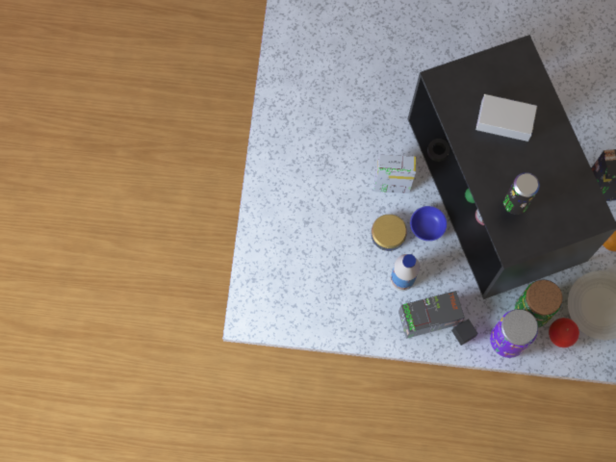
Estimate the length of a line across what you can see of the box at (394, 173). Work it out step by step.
Physical size: about 8.9 cm
Edge pixels: (375, 173), (414, 175)
Size in the image = sqrt((414 - 375)^2 + (175 - 173)^2) = 39 px
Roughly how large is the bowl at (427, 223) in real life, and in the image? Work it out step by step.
Physical size: about 8.5 cm
Edge pixels: (410, 223), (446, 223)
Size in the image = 446 - 410 = 36 px
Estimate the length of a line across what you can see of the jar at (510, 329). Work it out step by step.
Physical size: about 8.5 cm
Edge pixels: (500, 319), (527, 346)
Size in the image = sqrt((527 - 500)^2 + (346 - 319)^2) = 38 px
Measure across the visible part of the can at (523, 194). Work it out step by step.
Physical size: about 5.0 cm
Edge pixels: (510, 187), (531, 199)
Size in the image = sqrt((531 - 510)^2 + (199 - 187)^2) = 24 px
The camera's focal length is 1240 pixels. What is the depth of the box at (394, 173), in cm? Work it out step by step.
Distance = focal length * physical size / size in the image = 1240 * 8.9 / 39 = 283.0 cm
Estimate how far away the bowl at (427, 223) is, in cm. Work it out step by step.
Distance = focal length * physical size / size in the image = 1240 * 8.5 / 36 = 292.8 cm
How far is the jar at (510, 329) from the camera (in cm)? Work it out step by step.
Distance = focal length * physical size / size in the image = 1240 * 8.5 / 38 = 277.4 cm
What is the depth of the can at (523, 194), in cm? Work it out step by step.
Distance = focal length * physical size / size in the image = 1240 * 5.0 / 24 = 258.3 cm
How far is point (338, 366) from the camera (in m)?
3.655
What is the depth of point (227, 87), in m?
3.898
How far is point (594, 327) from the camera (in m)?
2.923
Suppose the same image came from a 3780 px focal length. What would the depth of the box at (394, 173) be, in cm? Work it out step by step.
Distance = focal length * physical size / size in the image = 3780 * 8.9 / 39 = 862.6 cm
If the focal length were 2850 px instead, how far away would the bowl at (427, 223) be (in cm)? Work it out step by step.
Distance = focal length * physical size / size in the image = 2850 * 8.5 / 36 = 672.9 cm
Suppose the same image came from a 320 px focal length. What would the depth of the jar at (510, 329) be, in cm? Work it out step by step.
Distance = focal length * physical size / size in the image = 320 * 8.5 / 38 = 71.6 cm
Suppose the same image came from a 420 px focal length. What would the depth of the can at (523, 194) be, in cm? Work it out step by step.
Distance = focal length * physical size / size in the image = 420 * 5.0 / 24 = 87.5 cm
